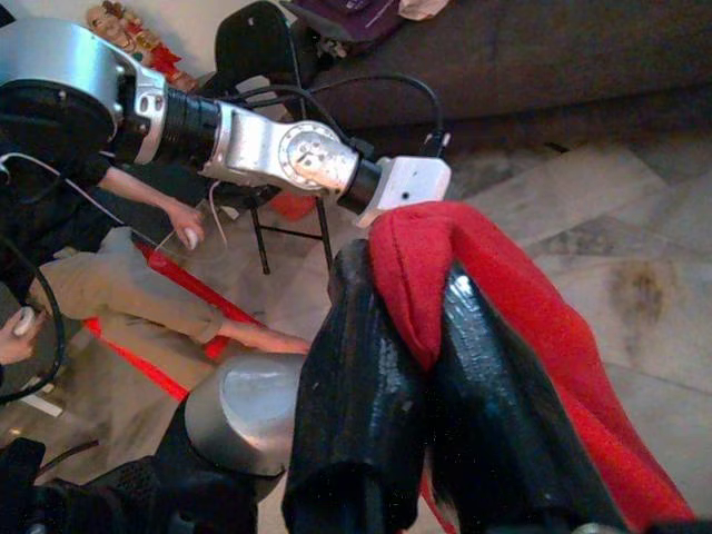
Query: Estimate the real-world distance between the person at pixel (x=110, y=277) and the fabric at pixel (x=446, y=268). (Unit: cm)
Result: 111.8 cm
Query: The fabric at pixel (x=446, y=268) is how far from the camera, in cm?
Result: 6.8 cm
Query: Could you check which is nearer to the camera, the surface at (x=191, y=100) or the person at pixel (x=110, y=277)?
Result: The surface at (x=191, y=100)
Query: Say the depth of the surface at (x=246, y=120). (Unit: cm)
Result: 33.9 cm
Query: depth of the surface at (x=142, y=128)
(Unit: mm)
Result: 301 mm
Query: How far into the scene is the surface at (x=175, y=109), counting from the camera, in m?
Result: 0.310 m
